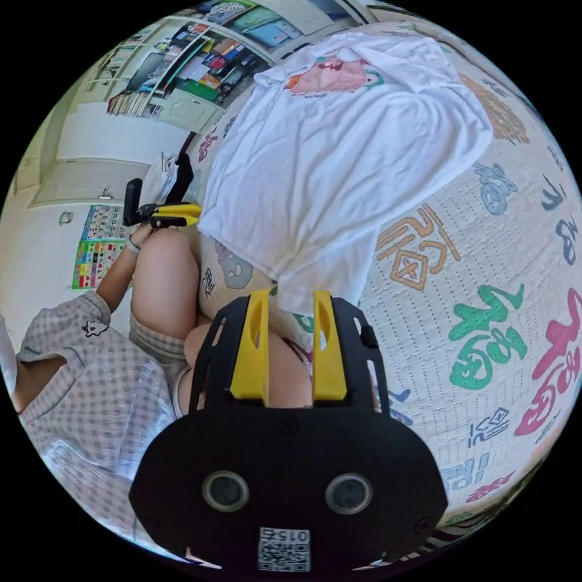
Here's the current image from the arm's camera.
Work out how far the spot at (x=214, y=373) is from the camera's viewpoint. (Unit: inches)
2.5 in
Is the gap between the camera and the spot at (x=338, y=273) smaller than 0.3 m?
yes
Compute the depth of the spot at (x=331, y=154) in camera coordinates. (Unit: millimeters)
170 mm
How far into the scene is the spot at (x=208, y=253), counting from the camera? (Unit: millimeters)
353 mm
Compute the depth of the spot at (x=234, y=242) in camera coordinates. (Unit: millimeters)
282 mm
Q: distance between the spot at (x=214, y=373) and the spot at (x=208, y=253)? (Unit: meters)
0.352 m
